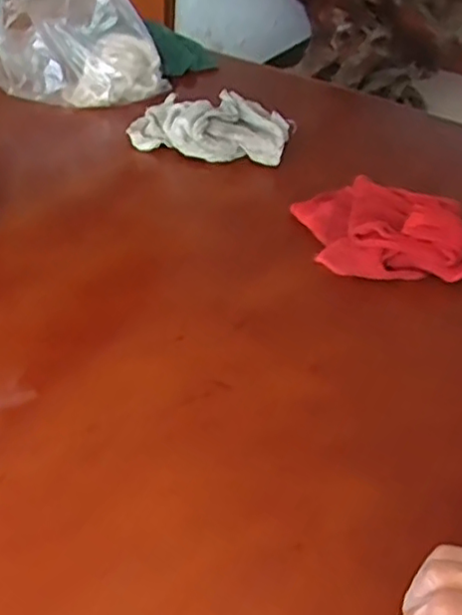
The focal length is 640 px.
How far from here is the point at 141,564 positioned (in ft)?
1.14

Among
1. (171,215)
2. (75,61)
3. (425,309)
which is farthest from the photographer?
(75,61)

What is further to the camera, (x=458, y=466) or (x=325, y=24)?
(x=325, y=24)

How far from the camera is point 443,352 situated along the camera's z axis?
51.2cm

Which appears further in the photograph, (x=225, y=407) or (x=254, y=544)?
(x=225, y=407)

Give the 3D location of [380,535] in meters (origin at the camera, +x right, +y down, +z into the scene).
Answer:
(0.089, 0.136, 0.379)

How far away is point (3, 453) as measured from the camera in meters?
0.39

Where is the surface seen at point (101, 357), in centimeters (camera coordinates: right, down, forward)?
(-9.4, 3.7, 46.2)

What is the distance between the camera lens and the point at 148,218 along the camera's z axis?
0.60 meters

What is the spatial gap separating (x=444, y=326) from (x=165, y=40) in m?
0.55

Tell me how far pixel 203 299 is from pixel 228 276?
37 mm

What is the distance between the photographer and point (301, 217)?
62.1cm

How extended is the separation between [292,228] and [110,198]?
0.614 feet

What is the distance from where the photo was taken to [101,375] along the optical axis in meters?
0.45

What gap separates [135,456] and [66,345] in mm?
112

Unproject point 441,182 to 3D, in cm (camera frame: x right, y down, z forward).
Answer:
(28.9, -17.1, 89.4)

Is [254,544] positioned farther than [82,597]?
Yes

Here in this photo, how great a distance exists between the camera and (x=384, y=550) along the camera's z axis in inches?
14.59

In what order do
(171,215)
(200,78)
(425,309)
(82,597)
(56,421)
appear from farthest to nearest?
(200,78)
(171,215)
(425,309)
(56,421)
(82,597)

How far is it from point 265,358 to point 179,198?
0.24 m

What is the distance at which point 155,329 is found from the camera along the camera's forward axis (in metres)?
0.49

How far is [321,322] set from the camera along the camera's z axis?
1.704 feet

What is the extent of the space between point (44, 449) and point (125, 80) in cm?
52.6
